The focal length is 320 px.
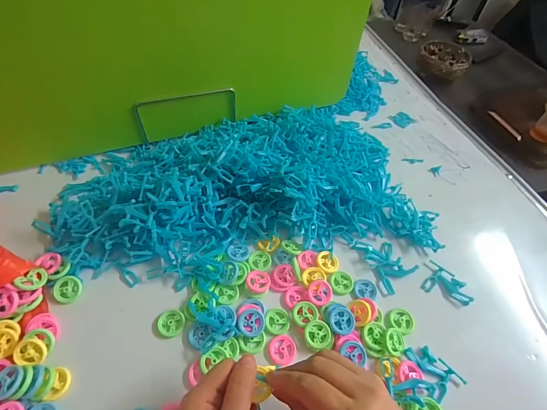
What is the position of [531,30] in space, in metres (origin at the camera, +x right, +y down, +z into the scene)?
(1.059, -0.716, 1.294)

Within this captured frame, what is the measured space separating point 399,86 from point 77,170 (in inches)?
24.91

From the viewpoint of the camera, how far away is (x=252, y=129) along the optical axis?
0.50 meters

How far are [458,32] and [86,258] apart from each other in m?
1.30

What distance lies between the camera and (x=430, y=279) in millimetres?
412

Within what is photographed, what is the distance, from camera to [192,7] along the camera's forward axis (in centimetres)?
58.0

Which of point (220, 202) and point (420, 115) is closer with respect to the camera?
point (220, 202)

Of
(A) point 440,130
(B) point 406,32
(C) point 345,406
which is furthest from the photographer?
(B) point 406,32

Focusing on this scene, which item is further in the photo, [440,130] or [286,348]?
[440,130]

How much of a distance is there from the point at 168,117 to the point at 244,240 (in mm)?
231

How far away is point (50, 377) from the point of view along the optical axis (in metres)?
0.30

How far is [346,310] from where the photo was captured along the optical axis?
0.36 metres

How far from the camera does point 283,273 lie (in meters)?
0.39

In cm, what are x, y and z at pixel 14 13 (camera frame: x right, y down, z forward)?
(-33.4, -24.7, 40.6)

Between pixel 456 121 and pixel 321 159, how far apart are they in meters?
0.34

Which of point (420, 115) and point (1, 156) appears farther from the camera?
point (420, 115)

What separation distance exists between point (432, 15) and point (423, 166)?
845mm

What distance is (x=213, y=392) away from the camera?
26.2 centimetres

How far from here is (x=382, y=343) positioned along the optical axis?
1.147 feet

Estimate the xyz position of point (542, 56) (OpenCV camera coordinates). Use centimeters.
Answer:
(110.1, -61.1, 129.2)

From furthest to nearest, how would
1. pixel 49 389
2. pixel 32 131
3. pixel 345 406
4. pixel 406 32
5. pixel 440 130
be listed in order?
1. pixel 406 32
2. pixel 440 130
3. pixel 32 131
4. pixel 49 389
5. pixel 345 406

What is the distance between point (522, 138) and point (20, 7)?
966 millimetres

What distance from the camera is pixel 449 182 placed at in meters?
0.52
